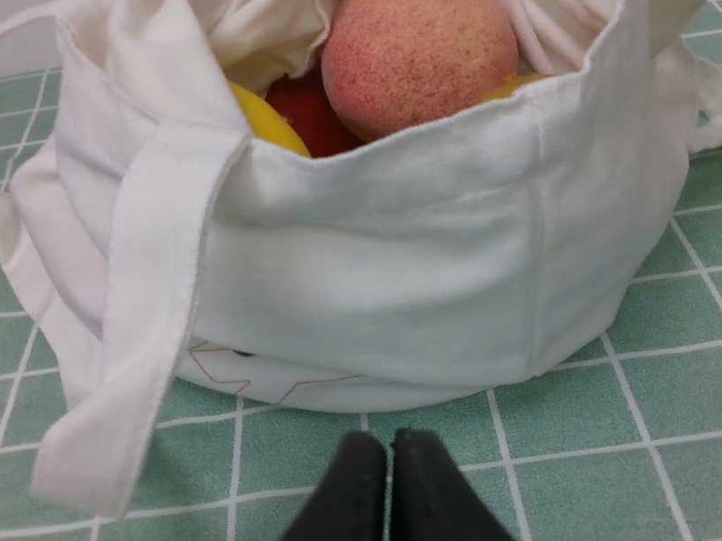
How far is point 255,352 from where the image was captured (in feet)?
0.81

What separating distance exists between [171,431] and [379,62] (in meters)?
0.15

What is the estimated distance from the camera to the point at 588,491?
24.8cm

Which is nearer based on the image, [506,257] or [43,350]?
[506,257]

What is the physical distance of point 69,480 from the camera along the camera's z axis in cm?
19.7

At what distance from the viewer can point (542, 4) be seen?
320 mm

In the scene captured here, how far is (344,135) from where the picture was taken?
1.071 ft

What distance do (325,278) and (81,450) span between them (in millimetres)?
76

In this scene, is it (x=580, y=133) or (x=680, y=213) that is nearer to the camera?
(x=580, y=133)

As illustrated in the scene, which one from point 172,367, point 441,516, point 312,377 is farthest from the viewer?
point 312,377

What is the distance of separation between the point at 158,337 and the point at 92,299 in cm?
8.9

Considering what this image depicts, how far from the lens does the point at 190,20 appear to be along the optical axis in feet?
0.81

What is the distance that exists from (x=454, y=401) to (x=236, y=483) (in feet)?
0.26

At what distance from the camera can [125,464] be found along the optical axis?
197 mm

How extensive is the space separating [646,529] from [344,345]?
0.10 m

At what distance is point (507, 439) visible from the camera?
267 millimetres

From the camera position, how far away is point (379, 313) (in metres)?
0.23

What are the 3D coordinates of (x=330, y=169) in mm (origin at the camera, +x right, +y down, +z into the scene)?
(-7, -25, 199)

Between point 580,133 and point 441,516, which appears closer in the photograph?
point 441,516

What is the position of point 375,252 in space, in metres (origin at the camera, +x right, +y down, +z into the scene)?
(0.004, -0.005, 0.221)

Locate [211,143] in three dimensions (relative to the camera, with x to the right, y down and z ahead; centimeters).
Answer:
(-3.8, -3.2, 20.4)

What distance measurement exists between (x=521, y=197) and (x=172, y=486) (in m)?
0.16

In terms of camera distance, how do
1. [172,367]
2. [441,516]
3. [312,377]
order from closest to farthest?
[441,516] < [172,367] < [312,377]
